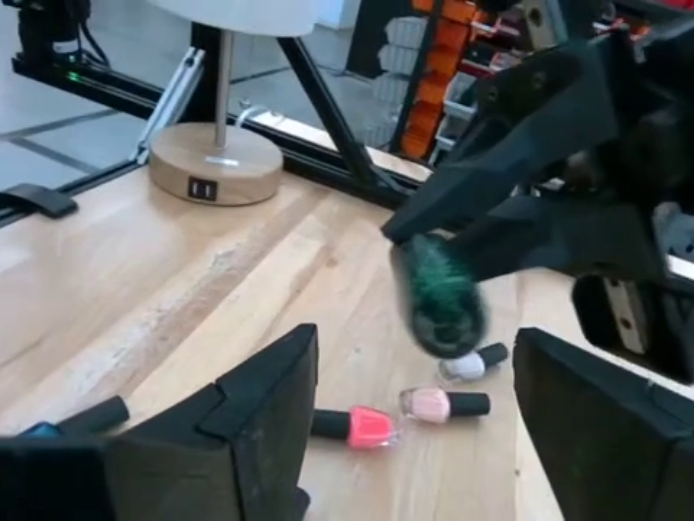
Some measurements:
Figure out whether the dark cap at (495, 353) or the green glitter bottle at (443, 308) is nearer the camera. green glitter bottle
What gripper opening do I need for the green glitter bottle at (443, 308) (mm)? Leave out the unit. 19
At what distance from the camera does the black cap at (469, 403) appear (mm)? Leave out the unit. 319
